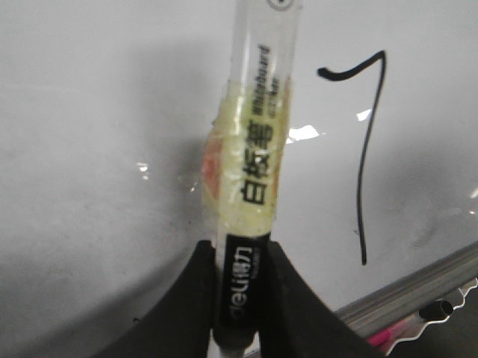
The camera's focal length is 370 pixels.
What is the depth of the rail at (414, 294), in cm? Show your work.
Real span ≈ 1.8 cm
Endpoints: (406, 277), (421, 306)
Span in the image = sqrt((421 - 406)^2 + (306 - 277)^2) = 33 px
Distance = focal length * real span / span in the image = 370 * 1.8 / 33 = 20.2 cm
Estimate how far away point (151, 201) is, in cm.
13.3
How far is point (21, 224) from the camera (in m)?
0.118
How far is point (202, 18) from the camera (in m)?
0.134
